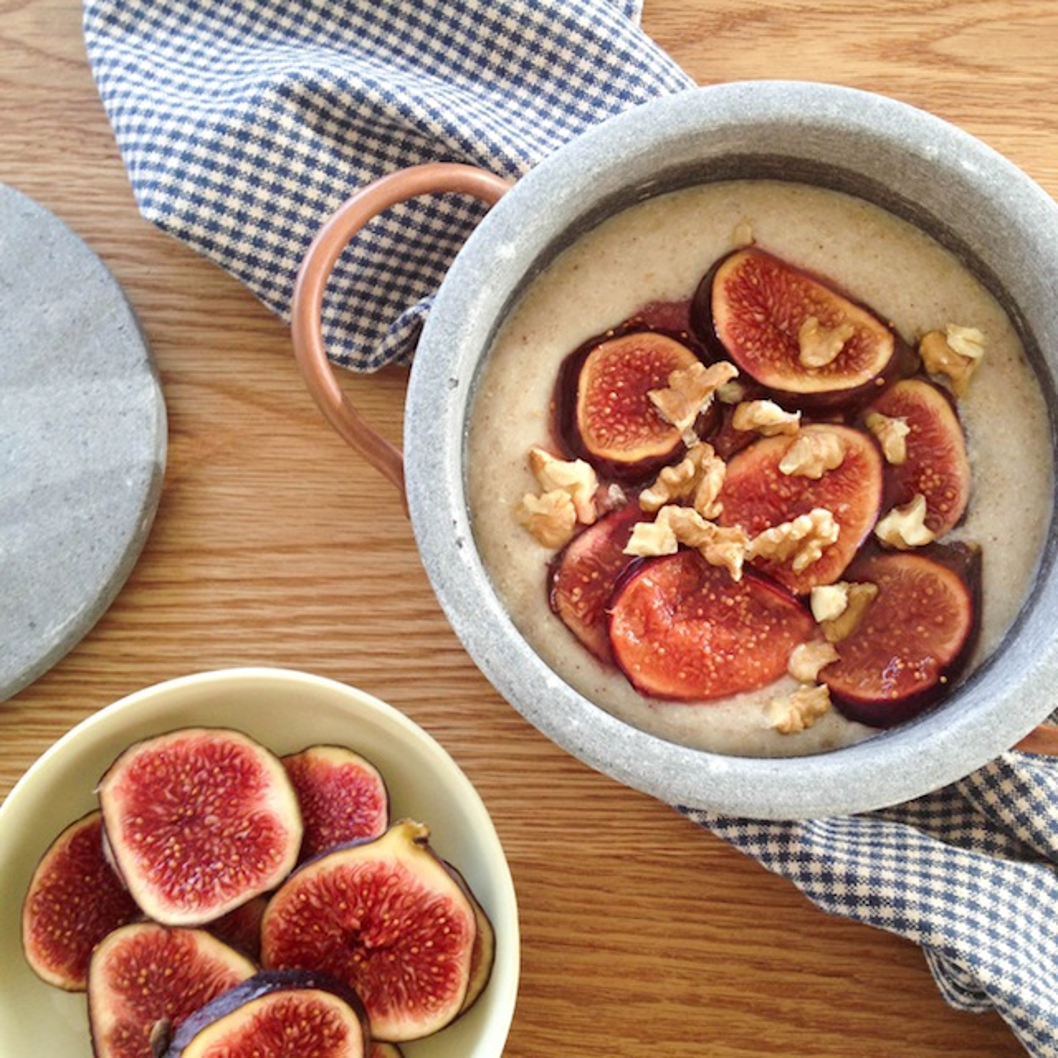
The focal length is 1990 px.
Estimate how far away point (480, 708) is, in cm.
49.8
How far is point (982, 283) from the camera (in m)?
0.454
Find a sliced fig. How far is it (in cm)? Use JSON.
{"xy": [379, 929], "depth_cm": 47.0}
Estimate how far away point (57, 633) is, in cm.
48.8
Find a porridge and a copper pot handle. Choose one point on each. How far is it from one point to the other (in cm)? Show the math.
Porridge: at (736, 448), depth ≈ 45.3 cm
Copper pot handle: at (324, 268), depth ≈ 43.7 cm
Offset across the image ≈ 10.0 cm
Depth offset = 45.3 − 43.7 = 1.6 cm
Distance = √(offset across the image² + depth offset²) = √(10.0² + 1.6²) = 10.1 cm
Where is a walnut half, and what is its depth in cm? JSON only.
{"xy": [799, 710], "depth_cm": 44.3}
